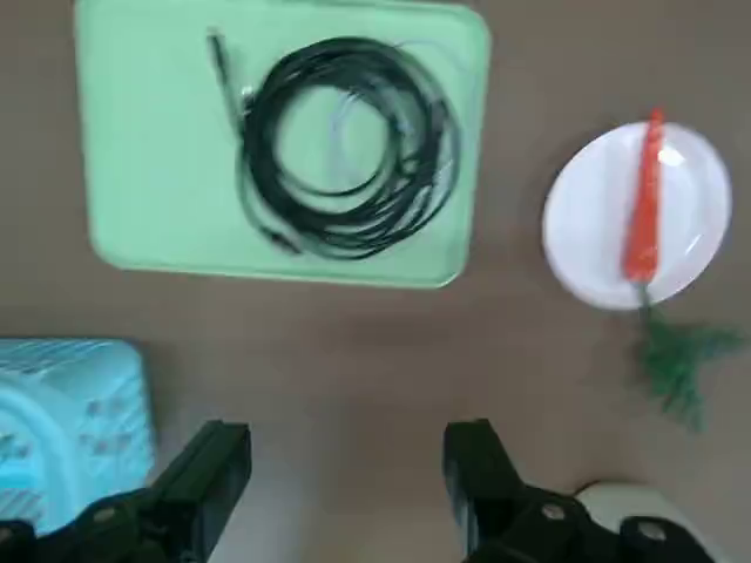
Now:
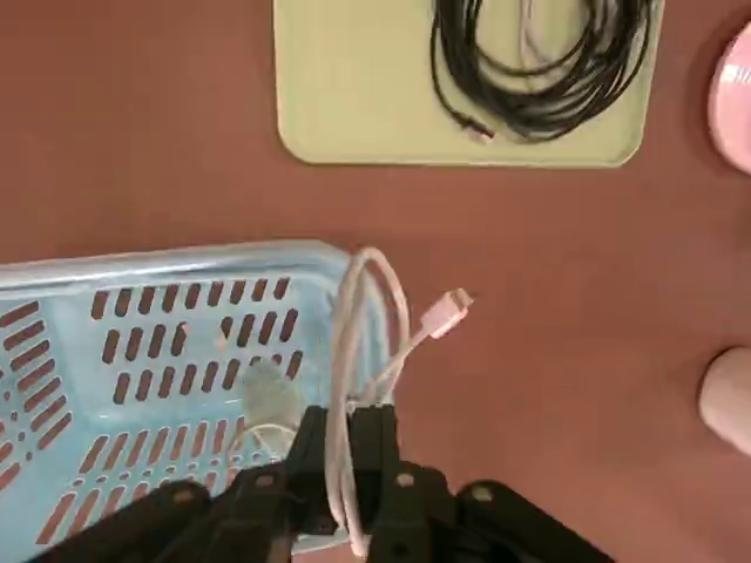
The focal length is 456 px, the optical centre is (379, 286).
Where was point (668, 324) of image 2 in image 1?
[517, 449]
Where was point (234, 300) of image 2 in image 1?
hidden
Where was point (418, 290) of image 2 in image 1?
[235, 389]
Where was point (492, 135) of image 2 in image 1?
[300, 252]
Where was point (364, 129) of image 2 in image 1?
[176, 240]
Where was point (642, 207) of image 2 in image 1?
[476, 327]
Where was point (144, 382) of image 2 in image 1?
out of view
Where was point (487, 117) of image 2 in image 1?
[296, 235]
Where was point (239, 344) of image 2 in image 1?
hidden
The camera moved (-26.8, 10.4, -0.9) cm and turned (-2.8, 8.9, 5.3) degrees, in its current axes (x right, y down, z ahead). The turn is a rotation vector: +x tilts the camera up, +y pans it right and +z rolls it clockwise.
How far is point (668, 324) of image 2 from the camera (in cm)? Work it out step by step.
Same point in image 1: (517, 449)
Lens distortion: small
Without the rotation = (517, 449) rotated by (2.8, -8.9, -5.3) degrees = (454, 409)
Shift in x = 454 - 668 = -214 px
Pixels from centre = 454 - 379 = 75 px
Depth = (focal length * move right - pixels from centre * move ahead) / shift = (456 * (-26.8) - 75 * (-0.9)) / (-214) = (-12220.8 - (-67.5)) / (-214) = -12153.3 / (-214) = 56.8 cm
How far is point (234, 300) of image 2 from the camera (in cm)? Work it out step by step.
Same point in image 1: hidden, so can't triangulate
Depth by eye ~ 46.0 cm
